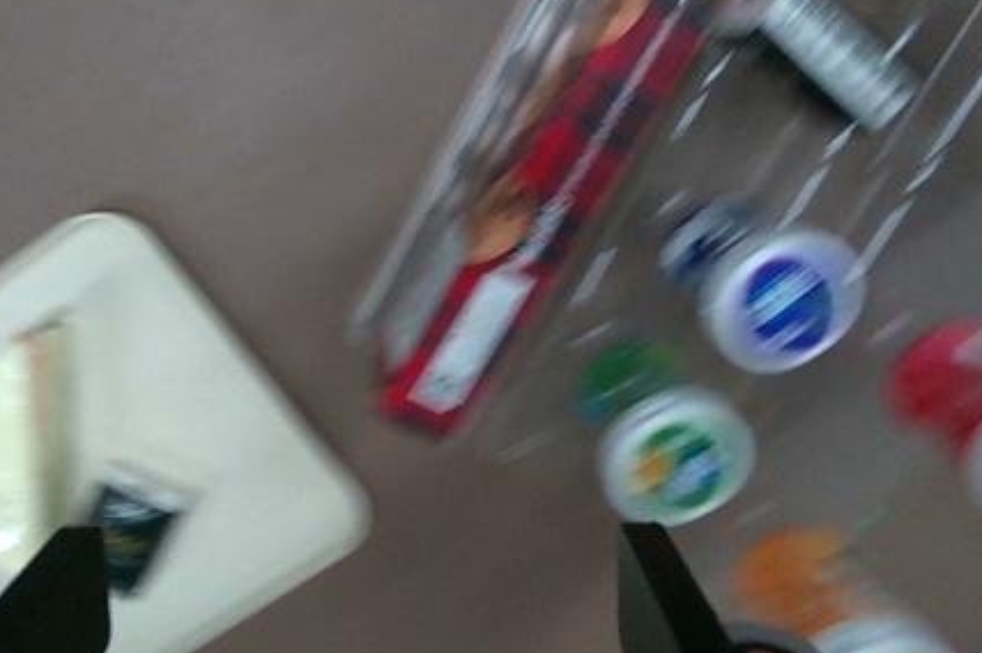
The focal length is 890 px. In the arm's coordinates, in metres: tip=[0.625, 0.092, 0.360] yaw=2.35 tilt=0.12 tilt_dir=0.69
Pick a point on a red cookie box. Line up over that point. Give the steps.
Red cookie box: at (543, 194)
Where the gripper would land: (417, 169)
Offset right in the picture ≈ 0.059 m
Offset up in the picture ≈ 0.007 m, ignoring height (the point only appears below the landing spot because of the viewpoint)
Picture right, in the arm's axes = (cos(yaw), sin(yaw)) = (cos(2.35), sin(2.35)) = (-0.703, 0.711)
Picture up, in the arm's axes = (-sin(yaw), cos(yaw)) = (-0.711, -0.703)
Move = offset right · picture right + offset up · picture up = 0.059 · (-0.703, 0.711) + 0.007 · (-0.711, -0.703) = (-0.046, 0.037) m
New position = tip + move = (0.625, 0.092) + (-0.046, 0.037) = (0.579, 0.129) m
Distance to move = √((-0.046)² + 0.037²) = 0.059 m
Lined up before moving (within 0.02 m)? 0.059 ≥ 0.02, so no
